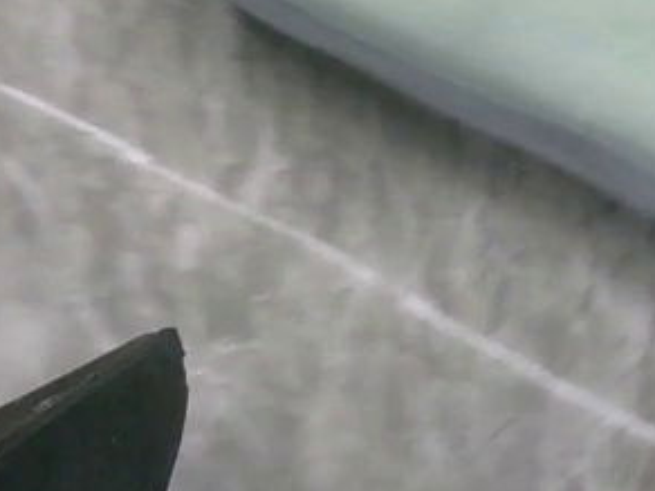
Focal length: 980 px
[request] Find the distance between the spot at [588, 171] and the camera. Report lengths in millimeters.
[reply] 200
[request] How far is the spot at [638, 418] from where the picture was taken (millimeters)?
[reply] 234
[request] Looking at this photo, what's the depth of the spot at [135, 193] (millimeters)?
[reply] 214
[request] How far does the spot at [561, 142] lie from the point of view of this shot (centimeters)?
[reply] 19
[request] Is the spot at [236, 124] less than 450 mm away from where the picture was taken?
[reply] Yes
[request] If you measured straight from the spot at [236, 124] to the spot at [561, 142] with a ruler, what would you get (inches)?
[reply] 3
